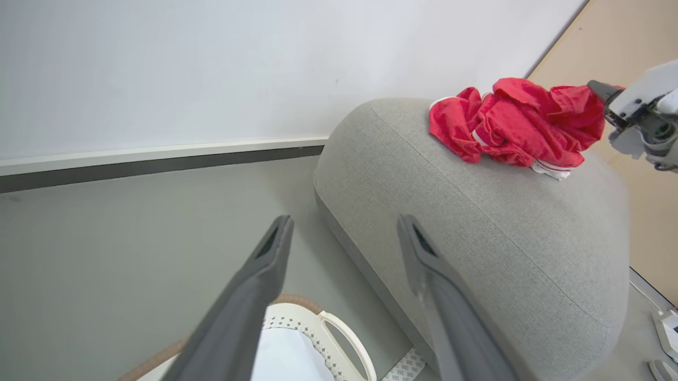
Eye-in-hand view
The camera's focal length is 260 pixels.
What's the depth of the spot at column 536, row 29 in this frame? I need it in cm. 110 centimeters
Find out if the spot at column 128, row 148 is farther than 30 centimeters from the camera Yes
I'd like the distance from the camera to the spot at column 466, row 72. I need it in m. 1.02 meters
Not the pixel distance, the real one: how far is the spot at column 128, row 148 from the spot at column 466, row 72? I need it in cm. 114 centimeters
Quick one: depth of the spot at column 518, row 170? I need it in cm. 43 centimeters
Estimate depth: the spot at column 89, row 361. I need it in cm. 33 centimeters
